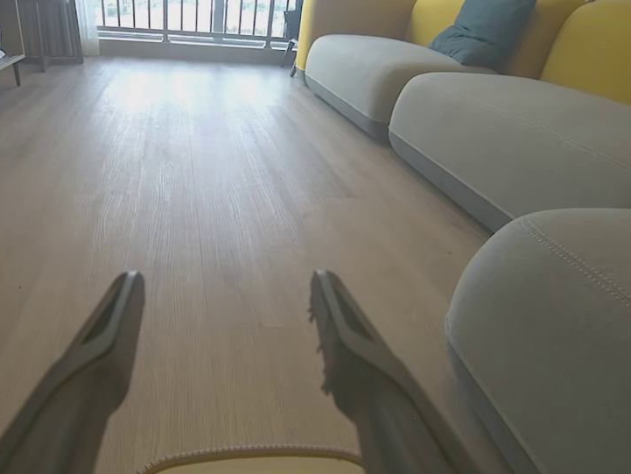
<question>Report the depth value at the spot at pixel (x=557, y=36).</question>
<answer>That's 1753 mm.</answer>
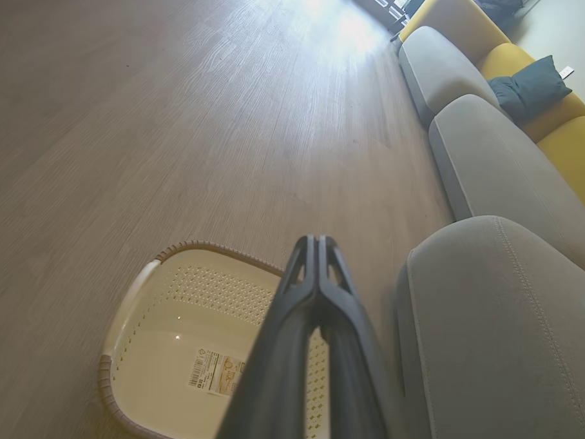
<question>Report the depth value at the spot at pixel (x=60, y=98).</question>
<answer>That's 651 mm.</answer>
